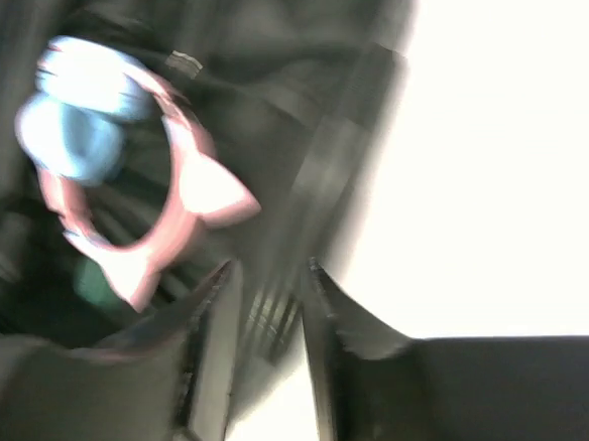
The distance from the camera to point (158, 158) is 384 millimetres.
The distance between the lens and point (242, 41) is 346 millimetres.
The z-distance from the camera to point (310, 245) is 282 millimetres.
